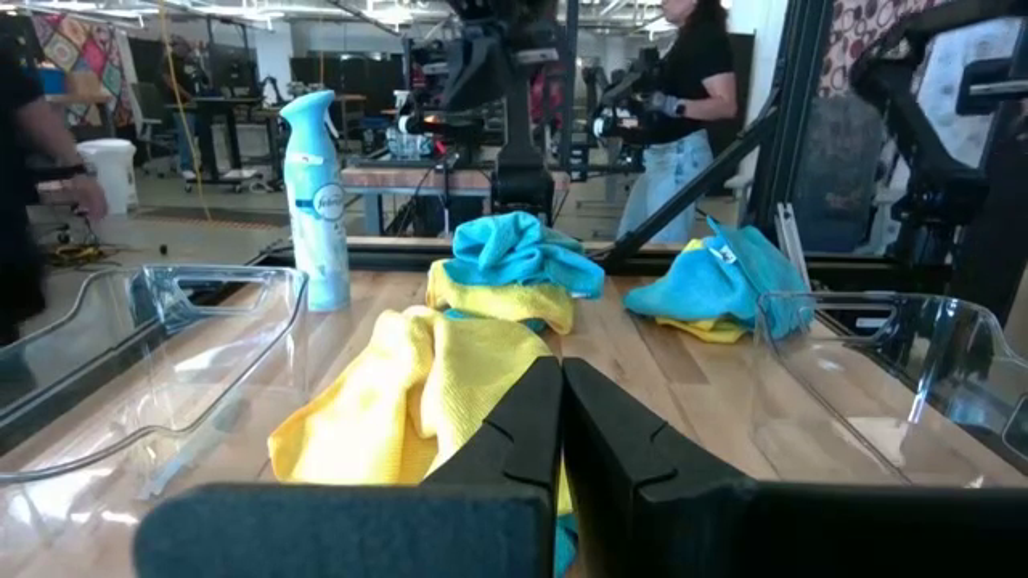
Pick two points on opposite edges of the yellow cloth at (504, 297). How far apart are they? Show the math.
True size ≈ 16.9 cm
Edge pixels: (429, 282), (572, 312)
Size in pixels = √((572 - 429)² + (312 - 282)²) = 146 px
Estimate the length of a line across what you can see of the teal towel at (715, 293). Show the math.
True size ≈ 11.3 cm
Edge pixels: (680, 254), (746, 326)
Size in pixels = √((746 - 680)² + (326 - 254)²) = 98 px
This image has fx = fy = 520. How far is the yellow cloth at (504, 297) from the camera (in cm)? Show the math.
Depth = focal length × true size / size in pixels = 520 × 16.9 / 146 = 60.2 cm
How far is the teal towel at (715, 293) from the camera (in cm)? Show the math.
Depth = focal length × true size / size in pixels = 520 × 11.3 / 98 = 60.0 cm
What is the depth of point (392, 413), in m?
0.283
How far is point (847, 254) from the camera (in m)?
0.838
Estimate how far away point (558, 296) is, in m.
0.580
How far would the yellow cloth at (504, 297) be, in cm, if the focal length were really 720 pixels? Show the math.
Depth = focal length × true size / size in pixels = 720 × 16.9 / 146 = 83.3 cm
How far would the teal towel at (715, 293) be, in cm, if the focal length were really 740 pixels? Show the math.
Depth = focal length × true size / size in pixels = 740 × 11.3 / 98 = 85.3 cm
